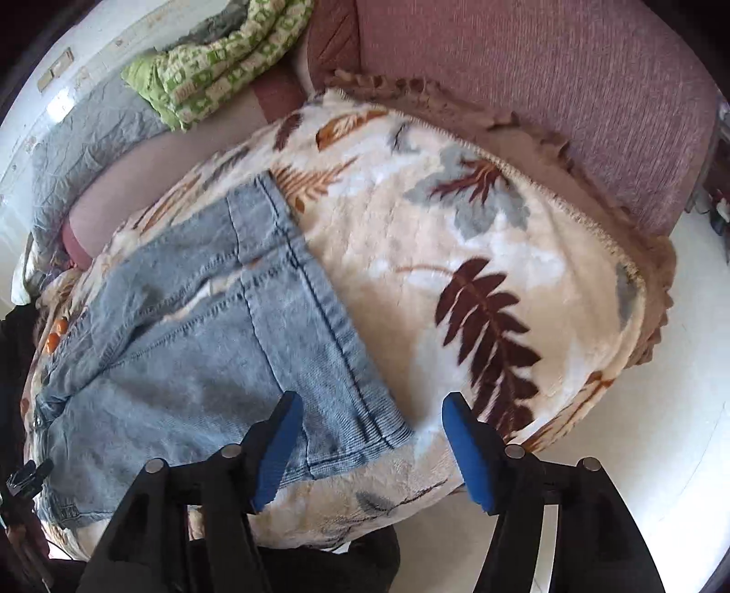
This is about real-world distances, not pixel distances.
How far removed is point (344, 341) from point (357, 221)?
0.118m

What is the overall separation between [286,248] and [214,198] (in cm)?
23.8

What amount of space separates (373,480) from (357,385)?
0.056 meters

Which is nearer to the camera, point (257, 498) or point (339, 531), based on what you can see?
point (257, 498)

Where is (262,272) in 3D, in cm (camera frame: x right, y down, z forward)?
(-8.5, -3.9, 20.8)

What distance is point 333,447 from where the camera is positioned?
0.446ft

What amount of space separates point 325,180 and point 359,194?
6.2 centimetres

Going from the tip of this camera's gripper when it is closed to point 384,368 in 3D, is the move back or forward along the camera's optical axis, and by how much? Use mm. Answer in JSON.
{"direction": "forward", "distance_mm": 31}

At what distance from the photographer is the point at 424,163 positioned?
0.849 ft

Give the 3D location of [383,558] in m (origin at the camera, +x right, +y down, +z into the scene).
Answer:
(0.024, 0.403, 0.351)

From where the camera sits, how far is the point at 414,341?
0.537 ft

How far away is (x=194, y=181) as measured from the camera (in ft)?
1.402

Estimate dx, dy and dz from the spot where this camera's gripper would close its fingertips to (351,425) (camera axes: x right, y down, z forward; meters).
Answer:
(-0.010, 0.017, 0.009)

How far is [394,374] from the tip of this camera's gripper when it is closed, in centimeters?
3.2

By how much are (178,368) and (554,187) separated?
1.238 ft

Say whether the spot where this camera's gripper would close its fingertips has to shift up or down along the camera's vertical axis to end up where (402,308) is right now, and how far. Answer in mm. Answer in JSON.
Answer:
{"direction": "up", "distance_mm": 45}

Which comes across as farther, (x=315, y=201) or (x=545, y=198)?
(x=315, y=201)

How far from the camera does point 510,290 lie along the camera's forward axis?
0.544 ft

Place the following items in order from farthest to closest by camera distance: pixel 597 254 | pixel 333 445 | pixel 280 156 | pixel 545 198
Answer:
pixel 280 156 > pixel 545 198 > pixel 597 254 > pixel 333 445

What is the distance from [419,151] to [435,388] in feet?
0.869

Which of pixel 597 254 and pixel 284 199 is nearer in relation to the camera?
pixel 597 254

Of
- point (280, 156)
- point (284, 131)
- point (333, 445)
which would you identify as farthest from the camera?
point (284, 131)

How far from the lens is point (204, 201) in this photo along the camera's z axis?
34.3 centimetres

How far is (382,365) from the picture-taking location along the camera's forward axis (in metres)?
0.161

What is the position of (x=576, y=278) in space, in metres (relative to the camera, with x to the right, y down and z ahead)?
(0.146, -0.031, 0.158)

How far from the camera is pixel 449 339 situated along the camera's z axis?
160 mm

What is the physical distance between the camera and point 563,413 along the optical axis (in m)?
0.207
